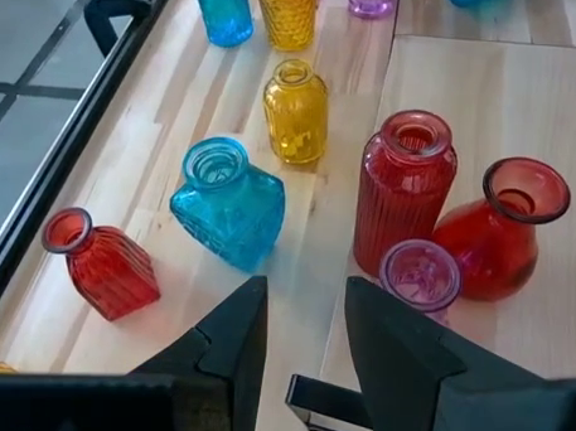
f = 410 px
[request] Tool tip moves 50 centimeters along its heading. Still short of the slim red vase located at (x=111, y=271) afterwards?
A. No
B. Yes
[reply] A
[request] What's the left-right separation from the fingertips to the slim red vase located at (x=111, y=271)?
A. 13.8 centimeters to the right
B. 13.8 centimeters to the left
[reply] B
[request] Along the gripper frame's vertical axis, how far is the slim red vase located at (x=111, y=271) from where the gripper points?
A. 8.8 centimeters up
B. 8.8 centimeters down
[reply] B
